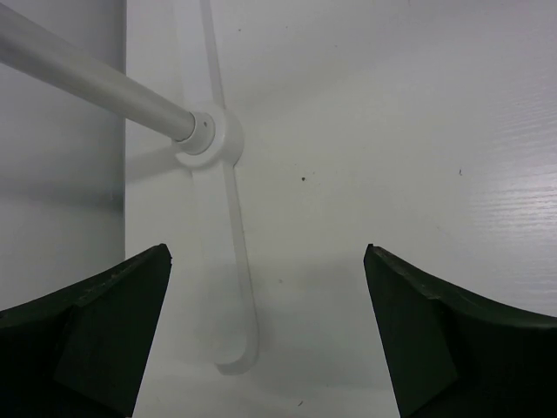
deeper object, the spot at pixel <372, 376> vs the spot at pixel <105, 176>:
the spot at pixel <105, 176>
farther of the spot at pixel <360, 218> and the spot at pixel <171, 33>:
the spot at pixel <171, 33>
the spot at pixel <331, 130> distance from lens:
250mm
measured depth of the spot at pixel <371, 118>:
238mm
